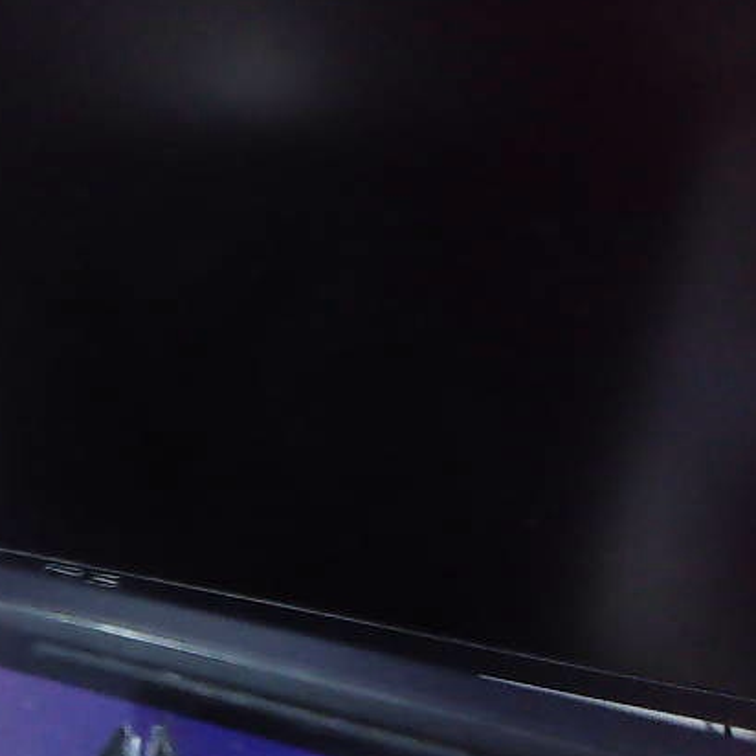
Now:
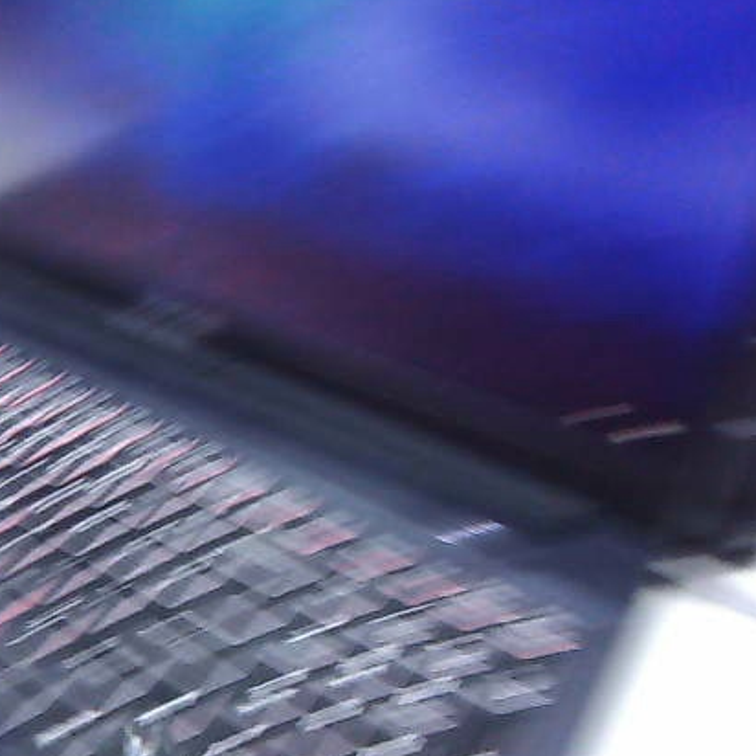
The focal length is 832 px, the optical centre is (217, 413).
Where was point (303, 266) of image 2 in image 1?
out of view
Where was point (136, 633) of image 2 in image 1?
out of view
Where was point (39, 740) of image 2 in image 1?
out of view
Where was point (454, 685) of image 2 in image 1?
out of view
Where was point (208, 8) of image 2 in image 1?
out of view
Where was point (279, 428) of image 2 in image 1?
out of view
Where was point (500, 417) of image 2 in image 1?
out of view
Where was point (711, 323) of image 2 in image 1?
out of view
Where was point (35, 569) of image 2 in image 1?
out of view
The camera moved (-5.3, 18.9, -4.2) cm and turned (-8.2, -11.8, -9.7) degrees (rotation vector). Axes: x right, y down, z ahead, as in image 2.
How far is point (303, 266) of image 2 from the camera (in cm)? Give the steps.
Match in image 1: out of view, so can't triangulate
Depth by eye ≈ 25.1 cm
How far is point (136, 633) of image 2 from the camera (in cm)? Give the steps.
Match in image 1: out of view, so can't triangulate
Depth by eye ≈ 23.0 cm
